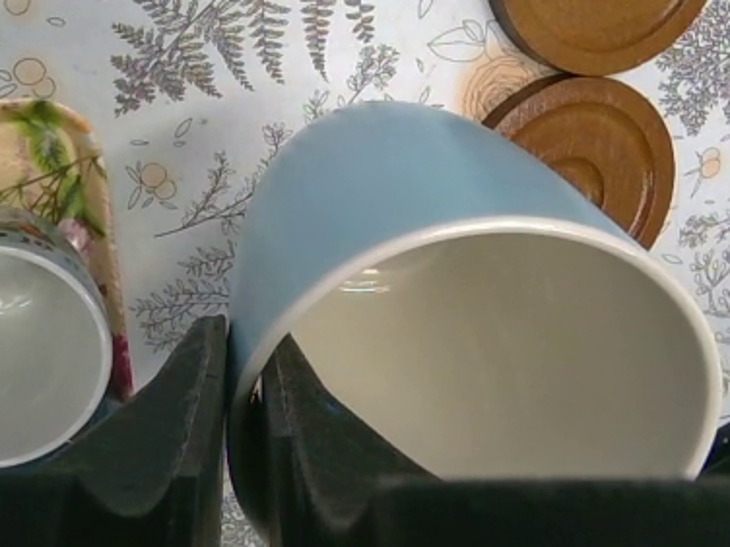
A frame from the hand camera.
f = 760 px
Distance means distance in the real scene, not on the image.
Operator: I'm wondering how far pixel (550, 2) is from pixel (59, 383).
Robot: 24.1 centimetres.
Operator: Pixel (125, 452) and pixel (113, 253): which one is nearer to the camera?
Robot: Pixel (125, 452).
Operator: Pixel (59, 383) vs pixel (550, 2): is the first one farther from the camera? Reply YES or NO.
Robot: NO.
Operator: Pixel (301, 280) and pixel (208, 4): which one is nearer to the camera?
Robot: Pixel (301, 280).
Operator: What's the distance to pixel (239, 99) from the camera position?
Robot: 29.2 centimetres.
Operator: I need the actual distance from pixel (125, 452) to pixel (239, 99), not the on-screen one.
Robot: 23.0 centimetres.
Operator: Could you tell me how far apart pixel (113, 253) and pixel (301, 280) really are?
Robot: 19.5 centimetres.
